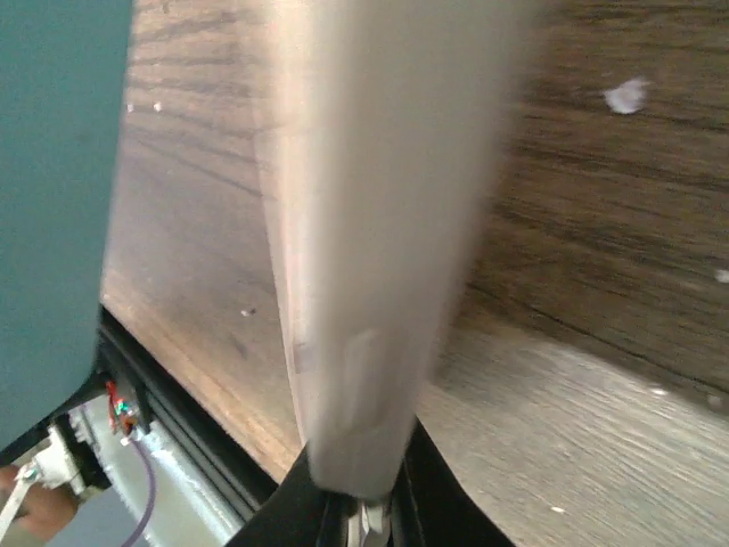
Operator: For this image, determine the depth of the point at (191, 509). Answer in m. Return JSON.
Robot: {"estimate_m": 0.446}
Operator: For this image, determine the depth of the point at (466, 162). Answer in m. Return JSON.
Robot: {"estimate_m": 0.090}
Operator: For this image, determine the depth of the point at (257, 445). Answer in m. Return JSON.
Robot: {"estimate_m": 0.259}
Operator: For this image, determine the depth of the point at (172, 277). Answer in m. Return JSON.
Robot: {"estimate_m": 0.264}
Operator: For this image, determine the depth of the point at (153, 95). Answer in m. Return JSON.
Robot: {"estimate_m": 0.201}
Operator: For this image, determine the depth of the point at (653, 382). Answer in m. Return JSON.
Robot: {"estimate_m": 0.089}
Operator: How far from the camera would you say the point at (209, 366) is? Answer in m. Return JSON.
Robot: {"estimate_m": 0.271}
